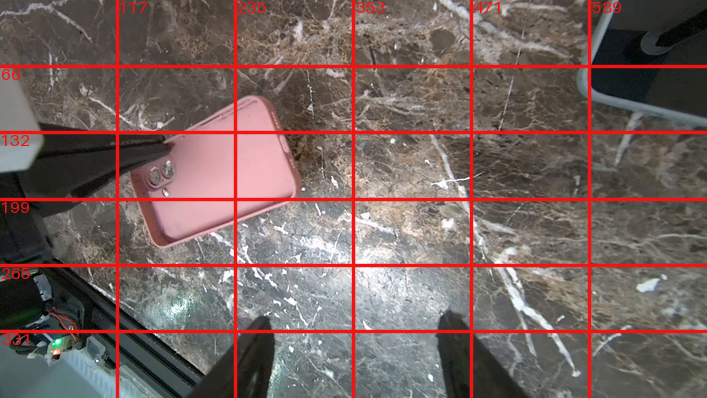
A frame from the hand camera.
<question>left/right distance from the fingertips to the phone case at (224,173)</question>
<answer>9.9 centimeters to the left</answer>
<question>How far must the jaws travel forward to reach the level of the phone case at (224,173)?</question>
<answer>12.1 centimeters</answer>
